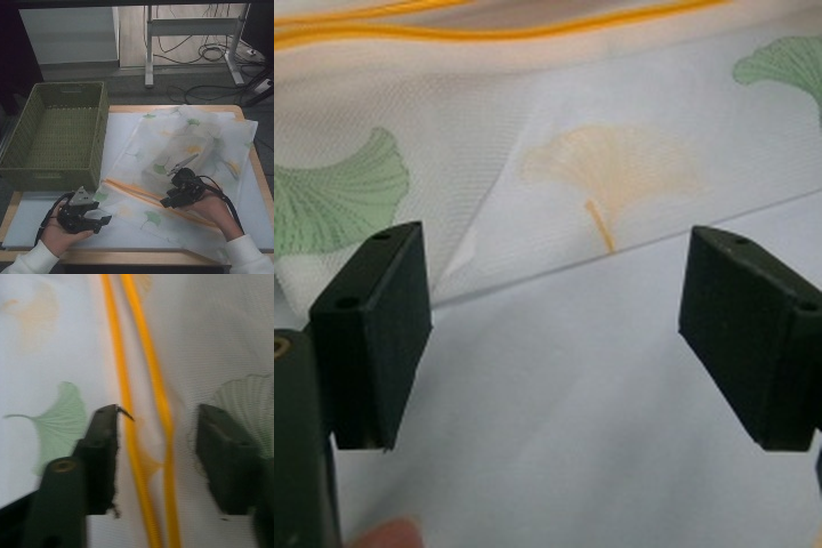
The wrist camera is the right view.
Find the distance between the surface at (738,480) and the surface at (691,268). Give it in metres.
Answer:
0.057 metres
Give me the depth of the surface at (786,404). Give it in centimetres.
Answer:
8.0 centimetres
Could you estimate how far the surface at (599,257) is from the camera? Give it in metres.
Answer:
0.140 metres
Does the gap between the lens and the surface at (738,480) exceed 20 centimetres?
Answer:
no
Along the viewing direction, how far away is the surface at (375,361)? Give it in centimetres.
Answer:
7.4 centimetres
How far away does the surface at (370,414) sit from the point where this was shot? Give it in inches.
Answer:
3.0 inches
